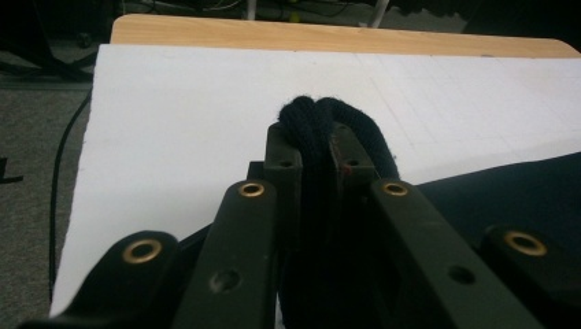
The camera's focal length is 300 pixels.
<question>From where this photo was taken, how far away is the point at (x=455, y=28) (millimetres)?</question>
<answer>approximately 2232mm</answer>
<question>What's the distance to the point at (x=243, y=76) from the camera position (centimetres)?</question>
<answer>approximately 30cm</answer>
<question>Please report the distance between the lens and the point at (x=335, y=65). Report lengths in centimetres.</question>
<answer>approximately 35cm</answer>
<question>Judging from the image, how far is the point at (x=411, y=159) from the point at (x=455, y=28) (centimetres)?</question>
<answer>approximately 248cm</answer>
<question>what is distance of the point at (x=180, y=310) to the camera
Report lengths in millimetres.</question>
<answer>approximately 44mm</answer>
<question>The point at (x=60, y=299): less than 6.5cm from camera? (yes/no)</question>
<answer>no</answer>
